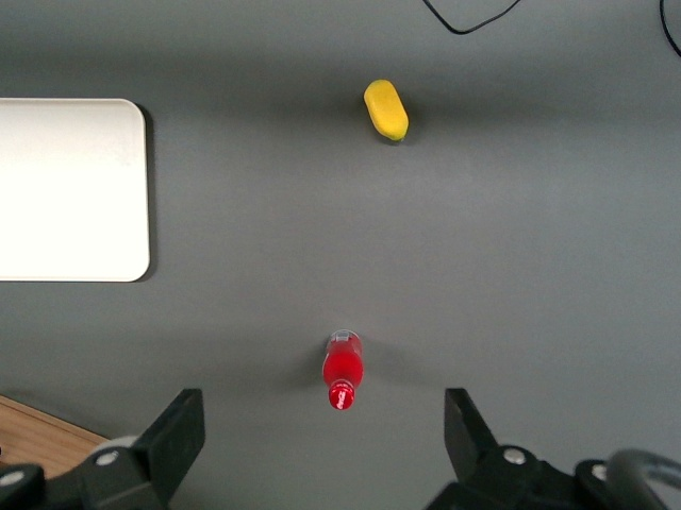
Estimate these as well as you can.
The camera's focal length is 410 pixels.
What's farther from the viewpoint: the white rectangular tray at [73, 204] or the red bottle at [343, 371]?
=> The white rectangular tray.
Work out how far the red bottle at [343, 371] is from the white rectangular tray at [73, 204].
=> 18.6 inches.
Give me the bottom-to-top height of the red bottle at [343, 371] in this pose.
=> 6.9 inches.
